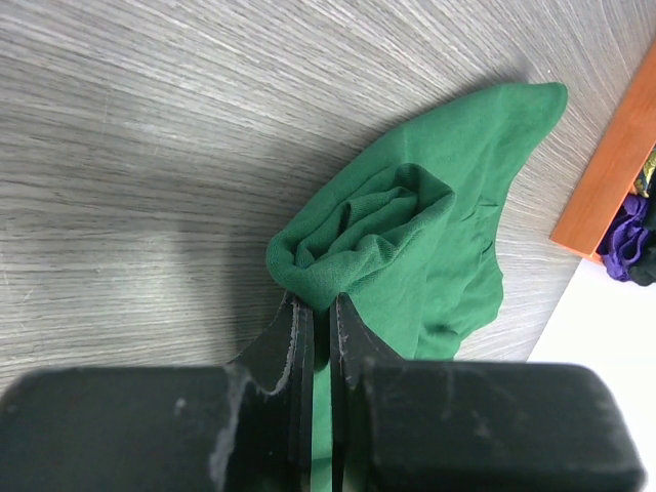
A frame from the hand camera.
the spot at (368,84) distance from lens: 18.8cm.
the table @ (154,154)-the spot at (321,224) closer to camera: The table @ (154,154).
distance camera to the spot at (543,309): 61.1cm.
